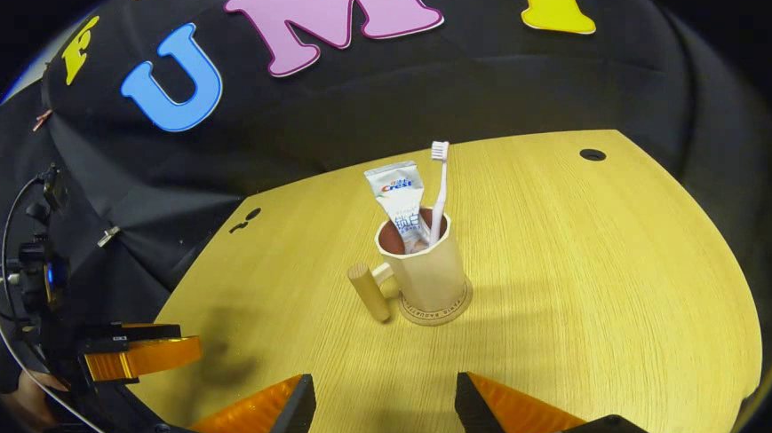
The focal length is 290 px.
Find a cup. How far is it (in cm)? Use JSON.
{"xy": [434, 286], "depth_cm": 26.7}
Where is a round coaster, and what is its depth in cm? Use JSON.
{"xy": [418, 317], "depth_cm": 30.4}
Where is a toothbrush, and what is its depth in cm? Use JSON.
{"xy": [438, 144], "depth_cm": 23.0}
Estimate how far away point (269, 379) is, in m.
0.318
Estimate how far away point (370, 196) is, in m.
0.547
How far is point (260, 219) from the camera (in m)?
0.707
